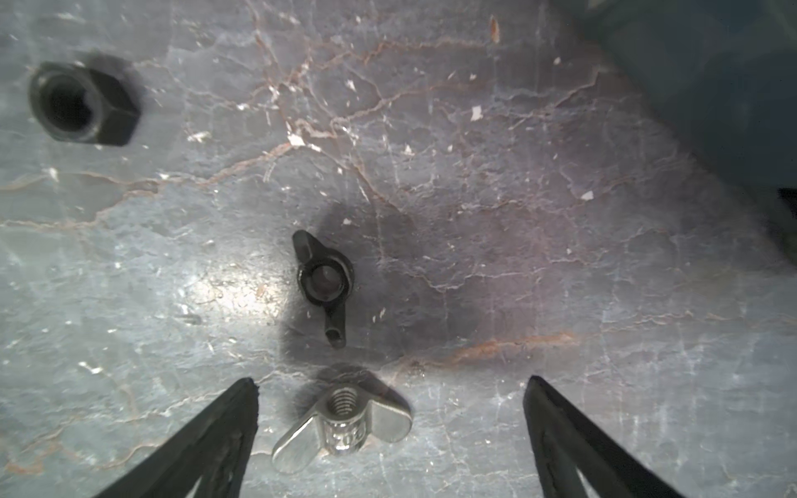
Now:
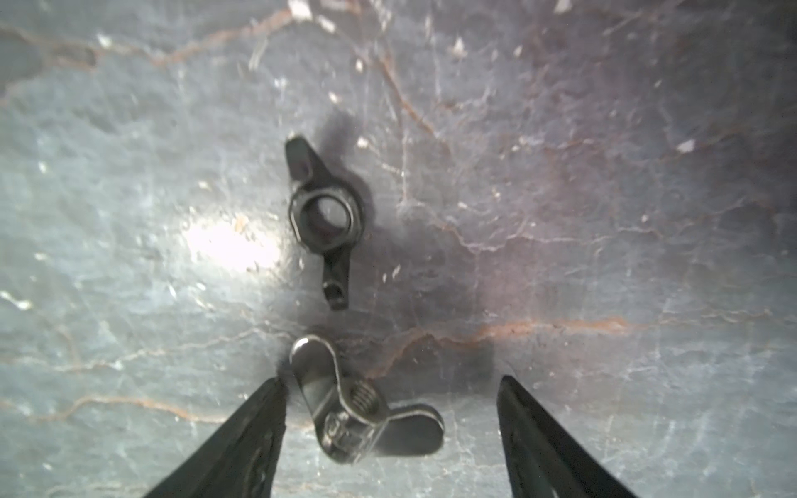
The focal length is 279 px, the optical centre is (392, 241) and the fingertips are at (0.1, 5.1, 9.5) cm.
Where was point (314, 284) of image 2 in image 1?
[319, 329]
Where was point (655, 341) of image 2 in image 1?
[602, 347]
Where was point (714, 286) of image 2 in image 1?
[639, 296]
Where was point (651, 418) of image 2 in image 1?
[616, 415]
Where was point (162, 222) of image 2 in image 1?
[203, 295]
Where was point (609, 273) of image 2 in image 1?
[551, 296]
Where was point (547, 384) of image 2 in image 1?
[519, 393]
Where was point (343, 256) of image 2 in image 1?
[340, 306]
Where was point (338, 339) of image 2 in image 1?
[342, 373]
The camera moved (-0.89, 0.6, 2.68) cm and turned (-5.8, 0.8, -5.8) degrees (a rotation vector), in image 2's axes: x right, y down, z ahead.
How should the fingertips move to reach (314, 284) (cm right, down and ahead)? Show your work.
In image 1: (319, 329)
Lens distortion: small
Corrected for the turn = (319, 329) rotated by (5.8, -0.8, 5.8) degrees = (310, 291)
Disparity in y = 291 - 284 = 7 px, too small to triangulate
Depth ≈ 8.8 cm
Right of the camera = (x - centre x) * depth / focal length = (314 - 392) * 8.8 / 279 = -2.5 cm
Down from the camera = (y - centre y) * depth / focal length = (284 - 241) * 8.8 / 279 = 1.4 cm
From the fingertips = (right, down, depth) - fingertips = (-2.5, 1.4, 8.8) - (0.1, 5.1, 9.5) = (-2.6, -3.7, -0.7) cm
Between the fingers? no
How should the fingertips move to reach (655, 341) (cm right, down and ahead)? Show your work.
In image 1: (602, 347)
Lens distortion: small
Corrected for the turn = (602, 347) rotated by (5.8, -0.8, 5.8) degrees = (579, 334)
Disparity in x = 579 - 655 = -76 px
Pixels from centre = 579 - 392 = 187 px
Depth = (focal length * move right - pixels from centre * move ahead) / disparity = (279 * (-0.89) - 187 * 2.68) / (-76) = (-248.31 - 501.16) / (-76) = -749.47 / (-76) = 9.9 cm
Right of the camera ≈ 9.3 cm
Down from the camera ≈ 3.3 cm
From the fingertips = (right, down, depth) - fingertips = (9.3, 3.3, 9.9) - (0.1, 5.1, 9.5) = (9.2, -1.8, 0.4) cm
Between the fingers? no
